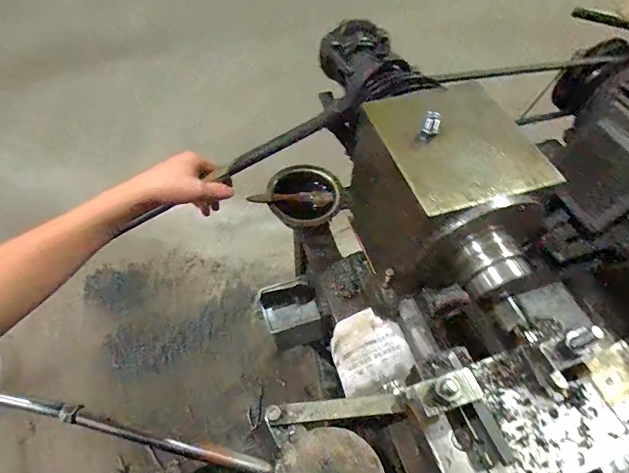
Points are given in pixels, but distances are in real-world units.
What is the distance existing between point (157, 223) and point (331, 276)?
0.90 m

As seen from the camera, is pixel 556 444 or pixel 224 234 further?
pixel 224 234

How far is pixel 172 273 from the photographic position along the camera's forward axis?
4.994ft

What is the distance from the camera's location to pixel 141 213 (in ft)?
1.55

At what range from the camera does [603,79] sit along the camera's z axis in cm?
64.4

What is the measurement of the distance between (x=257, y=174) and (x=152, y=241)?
45.2 cm

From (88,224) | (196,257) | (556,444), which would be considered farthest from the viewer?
(196,257)

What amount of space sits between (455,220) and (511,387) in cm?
16.9

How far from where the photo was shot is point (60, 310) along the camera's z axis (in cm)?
132.5

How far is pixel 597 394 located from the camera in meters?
0.38

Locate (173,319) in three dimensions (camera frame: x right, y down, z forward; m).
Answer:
(-0.497, 0.294, 1.421)

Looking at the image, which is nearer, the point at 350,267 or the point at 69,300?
the point at 350,267

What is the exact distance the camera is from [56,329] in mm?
1313

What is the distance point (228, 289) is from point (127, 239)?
1.278 ft

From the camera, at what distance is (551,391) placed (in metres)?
0.38

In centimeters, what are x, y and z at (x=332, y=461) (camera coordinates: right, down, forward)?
(1.7, 20.9, 37.3)

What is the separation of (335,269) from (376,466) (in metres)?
0.37

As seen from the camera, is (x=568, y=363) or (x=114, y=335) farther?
(x=114, y=335)

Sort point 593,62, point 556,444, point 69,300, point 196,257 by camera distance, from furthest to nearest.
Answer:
1. point 196,257
2. point 69,300
3. point 593,62
4. point 556,444

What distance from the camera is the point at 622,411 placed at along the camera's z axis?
1.355 feet

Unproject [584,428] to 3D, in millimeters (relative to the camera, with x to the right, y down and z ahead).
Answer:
(245, 174, 365)

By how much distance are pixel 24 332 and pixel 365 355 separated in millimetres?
1227

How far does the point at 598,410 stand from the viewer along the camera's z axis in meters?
0.37
